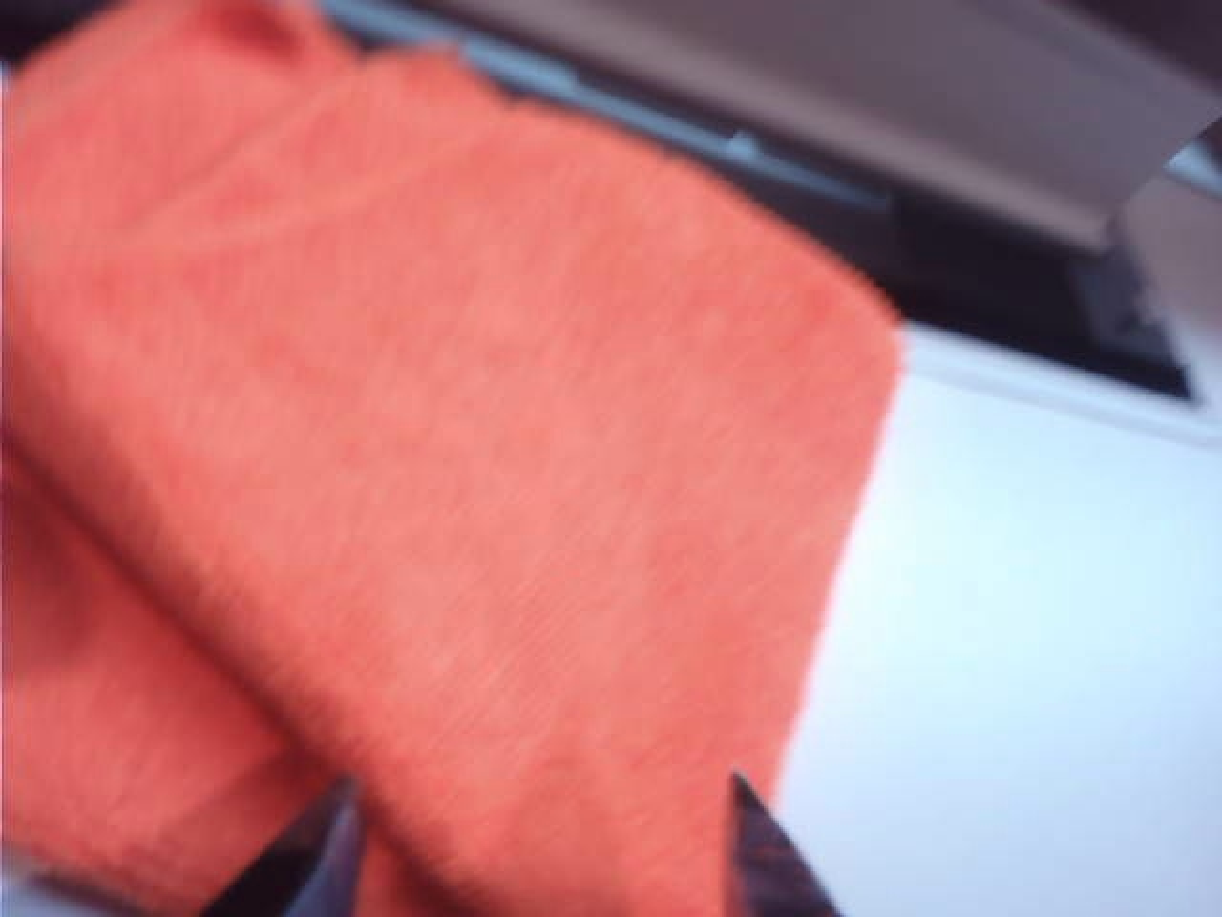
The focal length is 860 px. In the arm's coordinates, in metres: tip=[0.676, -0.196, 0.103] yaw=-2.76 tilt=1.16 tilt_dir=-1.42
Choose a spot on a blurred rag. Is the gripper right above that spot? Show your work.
Blurred rag: at (480, 440)
Spot straight below the gripper: (453, 853)
Error right in the image: about -0.004 m
Error up in the image: about 0.067 m
Image right, in the arm's axes = (cos(yaw), sin(yaw)) = (cos(-2.76), sin(-2.76)) = (-0.928, -0.372)
Image up, in the arm's axes = (-sin(yaw), cos(yaw)) = (0.372, -0.928)
Move = error right * image right + error up * image up = -0.004 * (-0.928, -0.372) + 0.067 * (0.372, -0.928) = (0.029, -0.061) m
Goal = tip + move = (0.676, -0.196) + (0.029, -0.061) = (0.705, -0.257) m
Length of the move = sqrt(0.029^2 + (-0.061)^2) = 0.068 m
Lined up (within 0.02 m)? 0.068 >= 0.02, so no
